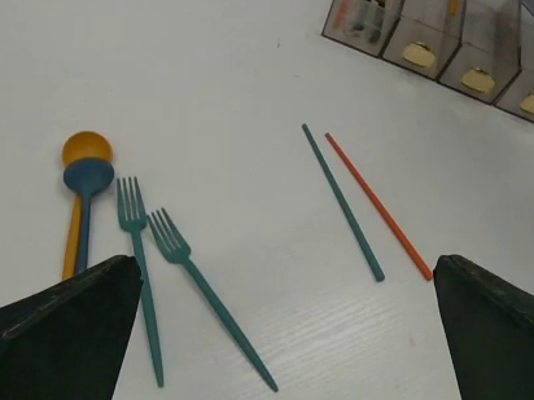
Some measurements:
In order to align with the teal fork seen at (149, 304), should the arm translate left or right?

It's left for the teal fork seen at (149, 304).

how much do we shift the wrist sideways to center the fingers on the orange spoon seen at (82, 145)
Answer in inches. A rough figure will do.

Looks like 7in to the left.

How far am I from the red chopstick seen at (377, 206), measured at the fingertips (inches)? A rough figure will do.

Something like 15in.

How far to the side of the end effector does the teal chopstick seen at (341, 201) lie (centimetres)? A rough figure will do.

Looks like 4cm to the right.

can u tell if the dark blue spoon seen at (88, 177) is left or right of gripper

I'd say left.

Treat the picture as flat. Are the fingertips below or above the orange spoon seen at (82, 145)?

The fingertips appear below the orange spoon seen at (82, 145) in the picture.

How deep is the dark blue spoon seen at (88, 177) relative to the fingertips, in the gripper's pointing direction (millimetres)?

I'd say 210mm.

